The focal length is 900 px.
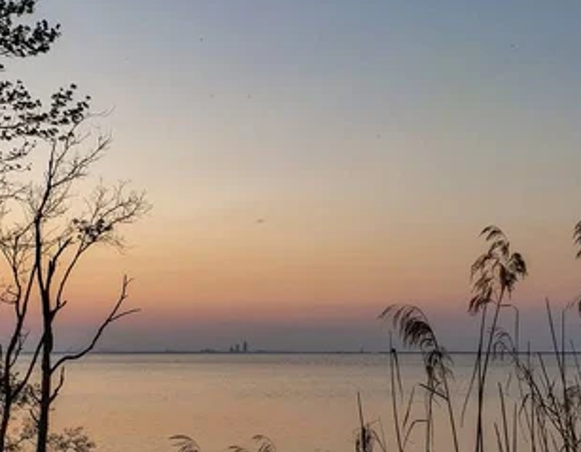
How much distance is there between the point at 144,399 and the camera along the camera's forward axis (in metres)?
73.8

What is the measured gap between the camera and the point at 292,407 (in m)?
59.3

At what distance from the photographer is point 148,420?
168 feet

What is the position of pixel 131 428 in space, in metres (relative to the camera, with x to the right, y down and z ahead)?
(-8.33, 10.60, 46.20)

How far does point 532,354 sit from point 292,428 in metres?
37.5

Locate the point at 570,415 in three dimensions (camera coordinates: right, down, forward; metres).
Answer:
(1.88, 1.27, 6.06)

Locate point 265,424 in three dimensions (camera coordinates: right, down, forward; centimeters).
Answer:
(-125, 1017, 4546)

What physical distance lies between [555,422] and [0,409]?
69.0 ft

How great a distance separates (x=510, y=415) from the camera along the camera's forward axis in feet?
128

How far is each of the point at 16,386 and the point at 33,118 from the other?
8.67 metres

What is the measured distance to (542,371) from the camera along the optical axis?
681 cm

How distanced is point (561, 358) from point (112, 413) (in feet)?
179

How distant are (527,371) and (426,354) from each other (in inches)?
43.7

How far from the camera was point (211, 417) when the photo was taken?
5226 centimetres

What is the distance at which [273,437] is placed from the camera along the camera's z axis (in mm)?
38200

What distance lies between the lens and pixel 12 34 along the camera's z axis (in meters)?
18.8

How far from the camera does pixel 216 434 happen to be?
41.2 meters
